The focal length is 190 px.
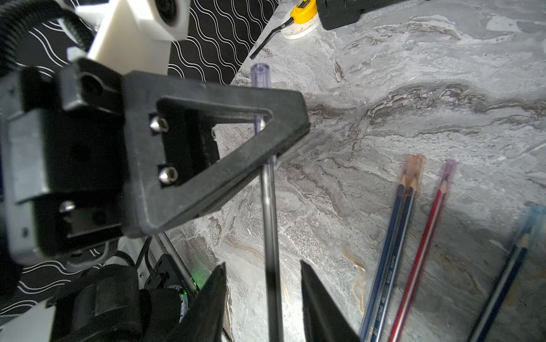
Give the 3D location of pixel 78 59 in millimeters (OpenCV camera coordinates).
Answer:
(-70, -38, 72)

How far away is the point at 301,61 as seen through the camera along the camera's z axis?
1.315 ft

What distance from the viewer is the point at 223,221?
1.104 feet

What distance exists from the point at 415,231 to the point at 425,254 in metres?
0.02

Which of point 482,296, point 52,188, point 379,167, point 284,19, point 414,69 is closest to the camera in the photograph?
point 52,188

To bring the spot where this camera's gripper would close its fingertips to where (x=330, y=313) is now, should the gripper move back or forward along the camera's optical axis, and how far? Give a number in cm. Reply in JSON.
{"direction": "back", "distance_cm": 3.1}

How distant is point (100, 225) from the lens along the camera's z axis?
0.08 m

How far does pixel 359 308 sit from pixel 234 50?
24.59 inches

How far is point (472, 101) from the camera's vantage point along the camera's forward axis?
21.5 cm

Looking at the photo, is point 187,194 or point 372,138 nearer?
point 187,194

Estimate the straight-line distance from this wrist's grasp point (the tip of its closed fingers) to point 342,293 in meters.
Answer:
0.16

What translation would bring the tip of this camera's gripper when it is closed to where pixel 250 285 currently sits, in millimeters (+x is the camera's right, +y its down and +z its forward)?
(-20, 101, 169)

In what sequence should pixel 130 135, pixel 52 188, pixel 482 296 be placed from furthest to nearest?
pixel 482 296 → pixel 130 135 → pixel 52 188

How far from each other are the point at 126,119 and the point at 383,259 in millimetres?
243

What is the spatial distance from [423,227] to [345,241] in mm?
78

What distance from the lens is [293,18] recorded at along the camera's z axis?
441 millimetres

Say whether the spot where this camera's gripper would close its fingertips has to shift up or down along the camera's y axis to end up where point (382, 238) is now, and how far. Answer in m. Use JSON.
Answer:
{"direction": "down", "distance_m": 0.021}

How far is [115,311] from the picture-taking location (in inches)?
8.07

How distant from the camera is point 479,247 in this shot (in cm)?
16.9

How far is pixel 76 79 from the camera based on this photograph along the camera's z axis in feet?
0.23

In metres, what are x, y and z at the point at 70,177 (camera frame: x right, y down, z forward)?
(-0.067, 0.003, 0.066)

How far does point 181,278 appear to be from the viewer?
32.8cm

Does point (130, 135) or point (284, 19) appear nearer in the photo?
point (130, 135)

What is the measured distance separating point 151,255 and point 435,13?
2.072 feet

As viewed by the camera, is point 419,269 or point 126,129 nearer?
point 126,129

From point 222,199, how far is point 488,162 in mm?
260

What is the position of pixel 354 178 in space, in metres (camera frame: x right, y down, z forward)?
(0.117, 0.014, 0.249)
